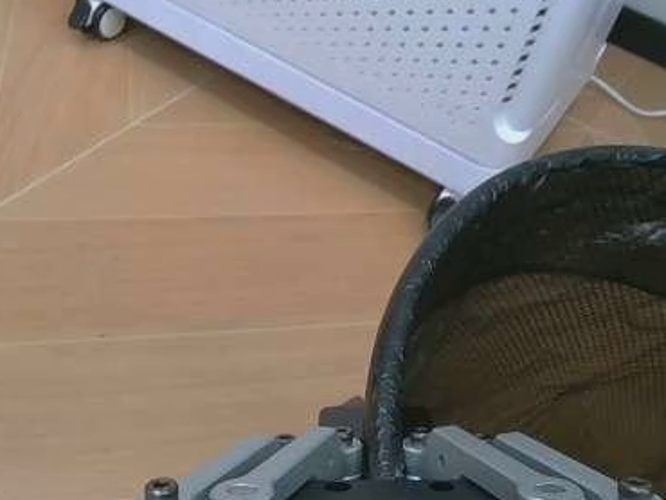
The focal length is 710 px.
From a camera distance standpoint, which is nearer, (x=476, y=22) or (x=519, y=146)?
(x=476, y=22)

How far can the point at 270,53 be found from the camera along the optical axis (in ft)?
2.424

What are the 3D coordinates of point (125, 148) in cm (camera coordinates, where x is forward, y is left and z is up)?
(75.4, 22.1, 10.8)

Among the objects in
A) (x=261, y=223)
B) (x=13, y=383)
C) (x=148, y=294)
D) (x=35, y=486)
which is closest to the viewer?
(x=35, y=486)

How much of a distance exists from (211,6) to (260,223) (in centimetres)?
24.2

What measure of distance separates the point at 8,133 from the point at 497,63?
1.643 feet

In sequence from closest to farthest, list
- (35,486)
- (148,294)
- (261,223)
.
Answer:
(35,486), (148,294), (261,223)

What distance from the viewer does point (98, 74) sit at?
832mm

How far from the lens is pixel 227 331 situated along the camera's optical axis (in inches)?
24.16

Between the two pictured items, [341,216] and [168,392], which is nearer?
[168,392]

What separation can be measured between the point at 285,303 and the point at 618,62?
685 mm

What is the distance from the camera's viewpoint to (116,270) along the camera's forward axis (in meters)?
0.641

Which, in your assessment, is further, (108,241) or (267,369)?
(108,241)

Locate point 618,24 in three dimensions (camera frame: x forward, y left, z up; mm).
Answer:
(1037, -420, 333)

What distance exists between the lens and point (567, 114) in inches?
36.73

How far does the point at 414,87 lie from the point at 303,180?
0.544 feet

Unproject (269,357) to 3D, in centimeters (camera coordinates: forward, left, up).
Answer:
(60.3, 5.4, -9.1)

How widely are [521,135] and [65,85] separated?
1.674 ft

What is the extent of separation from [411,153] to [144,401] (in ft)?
1.146

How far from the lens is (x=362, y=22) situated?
655mm

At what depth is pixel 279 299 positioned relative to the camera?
0.648 meters

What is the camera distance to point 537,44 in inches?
22.97

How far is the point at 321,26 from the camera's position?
2.241ft
